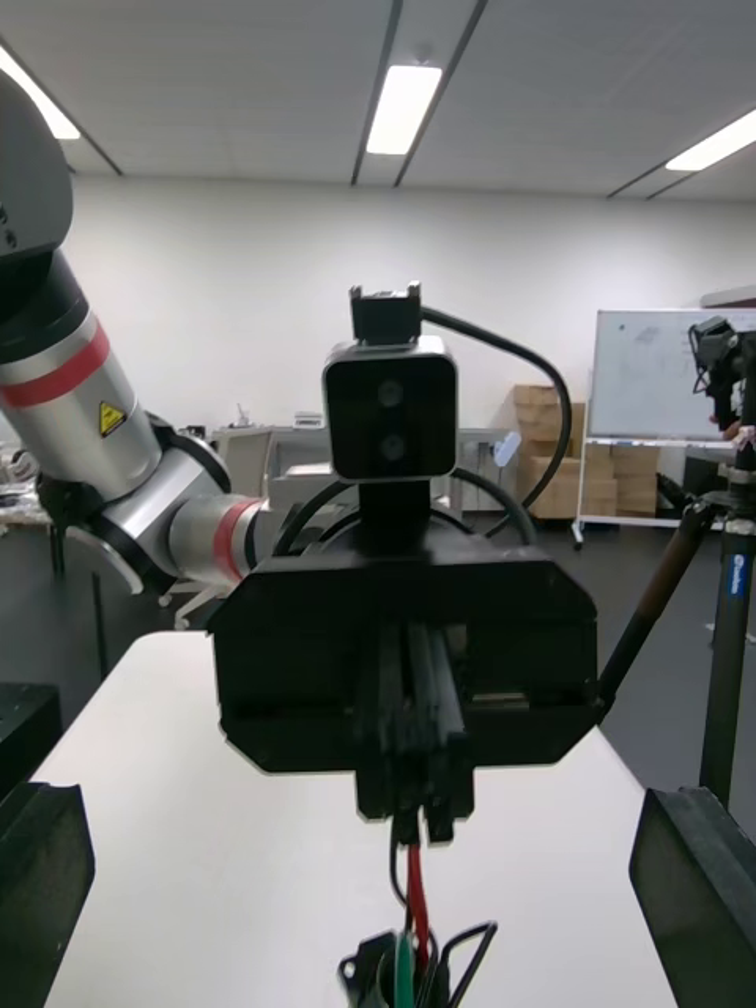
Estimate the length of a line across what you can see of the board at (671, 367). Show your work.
Actual size ~ 86.8 cm
Edges: (669, 439), (673, 310)
Size in pixels = sqrt((673 - 669)**2 + (439 - 310)**2) = 129 px
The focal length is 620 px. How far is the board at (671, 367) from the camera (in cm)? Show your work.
Depth = focal length * actual size / size in pixels = 620 * 86.8 / 129 = 417.2 cm
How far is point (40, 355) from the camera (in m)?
0.38
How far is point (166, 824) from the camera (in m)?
0.66
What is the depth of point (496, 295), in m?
5.13
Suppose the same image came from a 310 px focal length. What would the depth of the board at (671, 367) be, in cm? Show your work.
Depth = focal length * actual size / size in pixels = 310 * 86.8 / 129 = 208.6 cm
